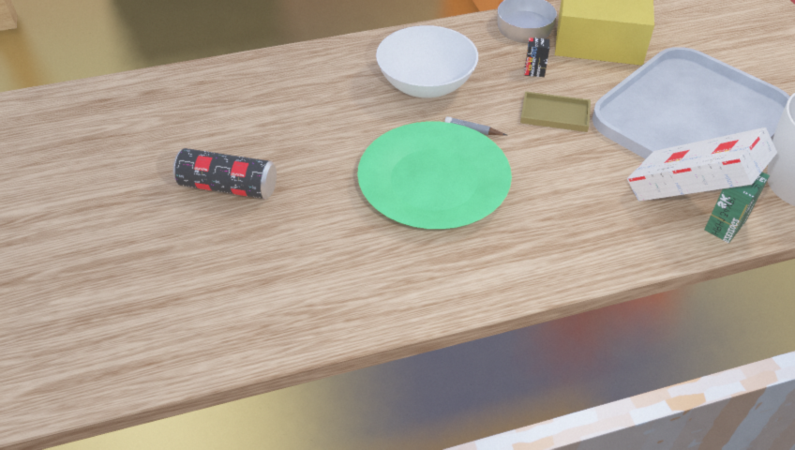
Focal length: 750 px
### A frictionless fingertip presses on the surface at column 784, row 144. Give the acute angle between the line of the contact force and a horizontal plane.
4 degrees

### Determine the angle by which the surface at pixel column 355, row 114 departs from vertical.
90 degrees

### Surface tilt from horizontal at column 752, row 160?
47 degrees

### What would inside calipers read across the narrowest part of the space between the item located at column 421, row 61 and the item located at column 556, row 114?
89 mm

